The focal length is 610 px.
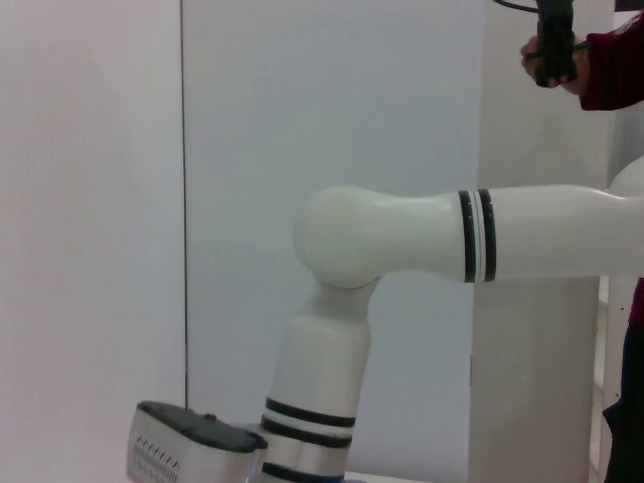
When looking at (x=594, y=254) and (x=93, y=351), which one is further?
(x=93, y=351)

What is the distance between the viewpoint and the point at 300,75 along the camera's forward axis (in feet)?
2.536

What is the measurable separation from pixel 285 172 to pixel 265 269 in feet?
0.424

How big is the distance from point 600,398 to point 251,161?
104.8 centimetres

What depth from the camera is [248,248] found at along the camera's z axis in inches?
31.71

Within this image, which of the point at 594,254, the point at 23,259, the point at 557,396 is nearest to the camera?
the point at 594,254

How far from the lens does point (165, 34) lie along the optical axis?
29.72 inches

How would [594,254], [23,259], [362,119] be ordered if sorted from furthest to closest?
[362,119] → [23,259] → [594,254]

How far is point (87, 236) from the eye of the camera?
0.628 meters

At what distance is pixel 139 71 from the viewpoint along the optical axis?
0.707m

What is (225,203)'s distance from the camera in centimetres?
80.4

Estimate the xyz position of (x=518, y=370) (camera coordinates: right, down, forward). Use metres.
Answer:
(0.484, 0.302, 1.471)

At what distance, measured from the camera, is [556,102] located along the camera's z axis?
5.247ft

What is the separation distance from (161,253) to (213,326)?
0.425ft

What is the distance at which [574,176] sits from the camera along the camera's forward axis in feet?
5.286

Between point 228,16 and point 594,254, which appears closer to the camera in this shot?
point 594,254

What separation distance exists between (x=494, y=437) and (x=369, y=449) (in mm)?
811

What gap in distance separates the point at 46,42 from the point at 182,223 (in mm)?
297

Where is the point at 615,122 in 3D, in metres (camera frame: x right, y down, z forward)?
(0.771, -0.314, 1.592)

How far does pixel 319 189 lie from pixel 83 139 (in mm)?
291

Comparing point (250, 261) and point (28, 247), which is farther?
point (250, 261)

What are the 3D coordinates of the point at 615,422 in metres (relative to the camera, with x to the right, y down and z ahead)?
(0.459, 0.273, 0.947)

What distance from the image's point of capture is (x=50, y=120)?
57.5 centimetres
